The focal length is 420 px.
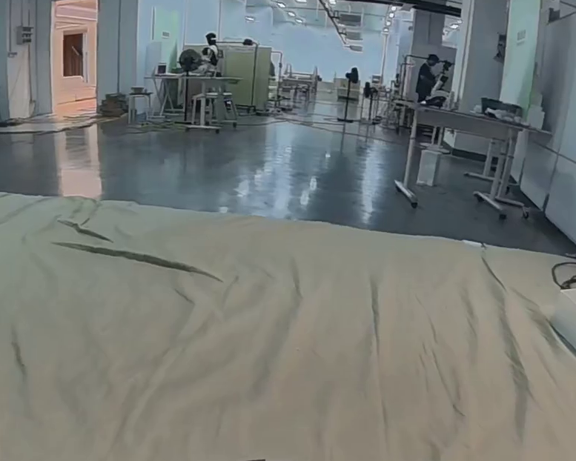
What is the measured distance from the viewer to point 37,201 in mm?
1028

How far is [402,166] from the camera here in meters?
4.457

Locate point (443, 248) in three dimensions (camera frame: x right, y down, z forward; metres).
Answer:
(0.353, 0.035, 0.923)

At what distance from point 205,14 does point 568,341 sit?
25.349 feet

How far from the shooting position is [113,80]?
6715mm

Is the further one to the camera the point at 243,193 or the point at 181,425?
the point at 243,193

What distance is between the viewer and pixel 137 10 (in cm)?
627.2

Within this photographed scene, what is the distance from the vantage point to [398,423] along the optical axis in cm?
41.2

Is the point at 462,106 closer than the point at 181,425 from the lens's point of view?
No

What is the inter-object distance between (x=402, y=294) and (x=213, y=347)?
1.130 feet

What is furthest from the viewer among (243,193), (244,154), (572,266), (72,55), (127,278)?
(72,55)

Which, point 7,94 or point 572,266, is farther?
point 7,94

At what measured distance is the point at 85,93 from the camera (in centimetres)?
705.6

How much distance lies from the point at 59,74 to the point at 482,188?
7.196 m

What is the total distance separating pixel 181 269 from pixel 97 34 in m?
7.553

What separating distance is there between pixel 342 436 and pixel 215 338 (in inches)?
8.50

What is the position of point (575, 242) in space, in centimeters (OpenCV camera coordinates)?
(205.1, 2.1, 258.9)

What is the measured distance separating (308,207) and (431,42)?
5172 millimetres

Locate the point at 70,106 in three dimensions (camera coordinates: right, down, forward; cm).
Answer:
(-394.8, -240.5, 697.4)

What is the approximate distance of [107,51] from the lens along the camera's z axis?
259.39 inches

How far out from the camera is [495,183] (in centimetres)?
341.6

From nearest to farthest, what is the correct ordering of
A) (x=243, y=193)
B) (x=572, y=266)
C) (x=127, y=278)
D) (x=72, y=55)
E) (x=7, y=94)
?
(x=127, y=278) → (x=572, y=266) → (x=243, y=193) → (x=7, y=94) → (x=72, y=55)

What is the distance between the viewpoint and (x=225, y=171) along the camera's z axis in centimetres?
366.2
